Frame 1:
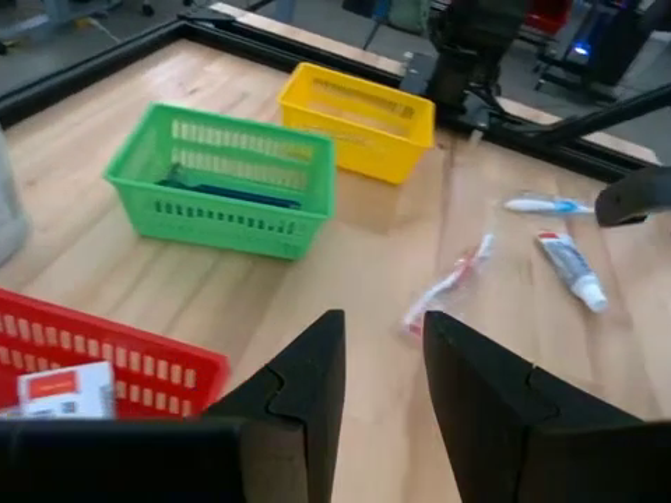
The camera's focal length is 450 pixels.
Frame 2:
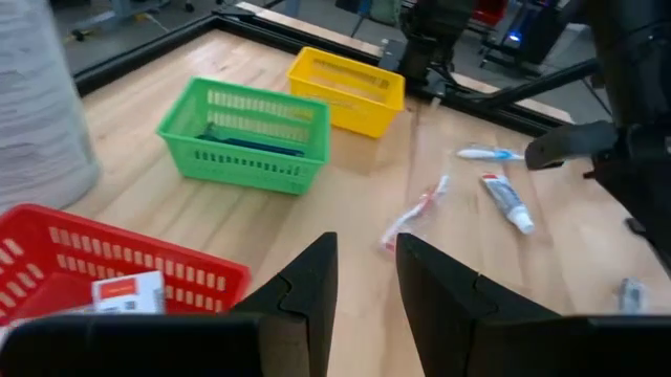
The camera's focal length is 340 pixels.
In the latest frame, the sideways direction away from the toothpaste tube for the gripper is left.
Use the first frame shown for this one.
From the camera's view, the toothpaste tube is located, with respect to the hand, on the right.
